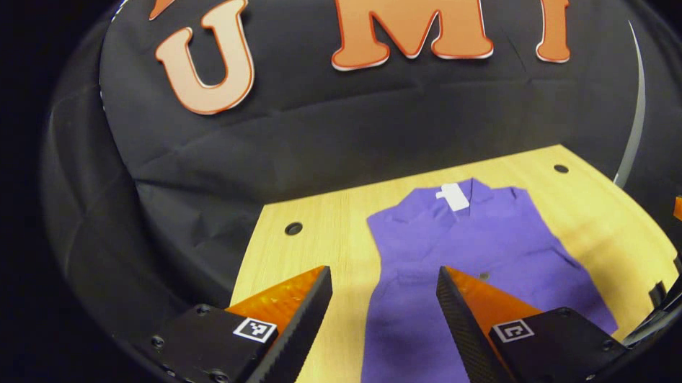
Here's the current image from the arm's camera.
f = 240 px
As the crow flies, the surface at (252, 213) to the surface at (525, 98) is 987 mm.
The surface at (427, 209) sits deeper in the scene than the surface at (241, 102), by 82 mm.
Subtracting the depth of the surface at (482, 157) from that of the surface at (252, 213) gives 167 mm.
